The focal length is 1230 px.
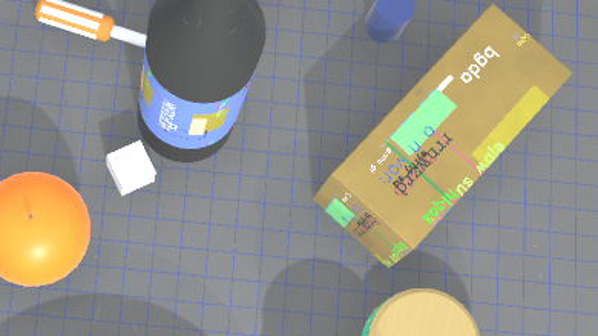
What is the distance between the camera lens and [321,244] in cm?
95.1

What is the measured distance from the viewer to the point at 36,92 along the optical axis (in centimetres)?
94.5

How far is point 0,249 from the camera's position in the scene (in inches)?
33.20

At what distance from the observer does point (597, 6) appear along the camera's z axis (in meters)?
1.042

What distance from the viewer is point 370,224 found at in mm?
908

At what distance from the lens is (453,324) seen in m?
0.916

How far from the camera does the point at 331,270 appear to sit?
94.7cm
